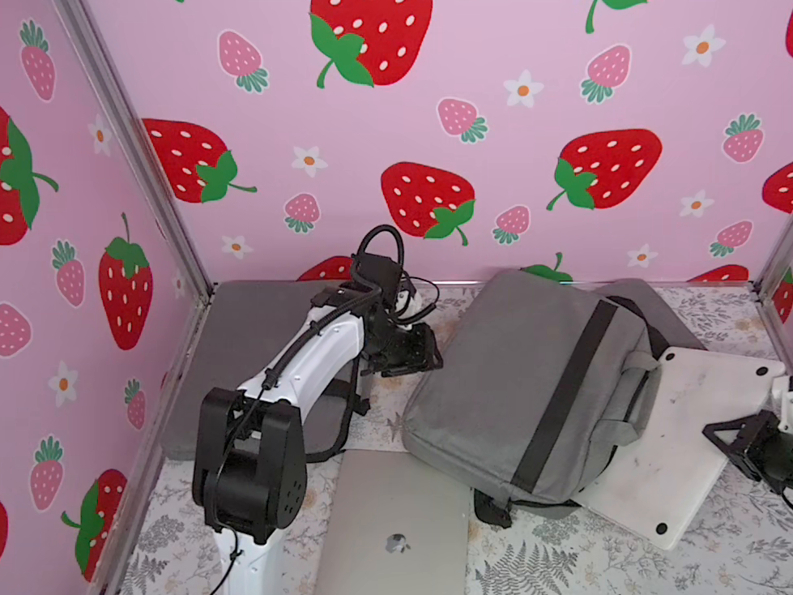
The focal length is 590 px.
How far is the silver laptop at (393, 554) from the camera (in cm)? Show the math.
Edge pixels: (317, 549), (469, 559)
True span ≈ 23.2 cm
Apparent span = √((469 - 317)² + (559 - 549)²) = 152 px
Depth = focal length · true span / apparent span = 590 · 23.2 / 152 = 90.1 cm
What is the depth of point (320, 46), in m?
0.90
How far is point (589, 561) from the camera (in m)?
0.88
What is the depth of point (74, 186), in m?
0.82
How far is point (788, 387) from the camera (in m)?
0.76
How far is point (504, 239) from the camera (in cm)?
118.7
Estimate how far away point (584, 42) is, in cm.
89.8
